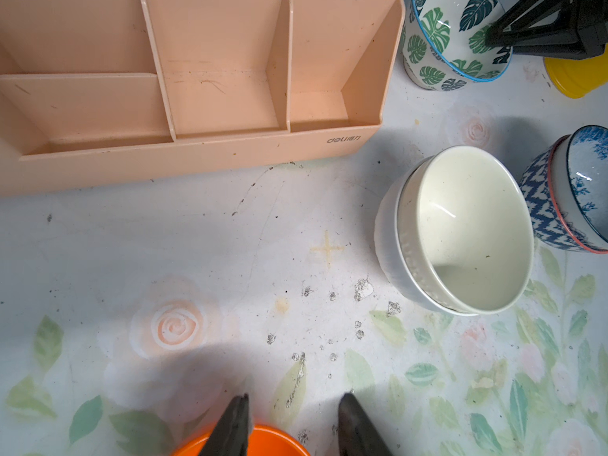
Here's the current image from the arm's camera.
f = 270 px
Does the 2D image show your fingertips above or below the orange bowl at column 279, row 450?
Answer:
above
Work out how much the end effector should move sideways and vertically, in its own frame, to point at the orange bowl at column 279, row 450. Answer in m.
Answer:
0.009 metres left / 0.083 metres down
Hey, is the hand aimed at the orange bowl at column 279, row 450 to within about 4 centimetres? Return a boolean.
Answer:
false
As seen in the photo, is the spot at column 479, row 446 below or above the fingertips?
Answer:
below
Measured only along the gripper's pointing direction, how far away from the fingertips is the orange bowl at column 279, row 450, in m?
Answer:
~0.025 metres
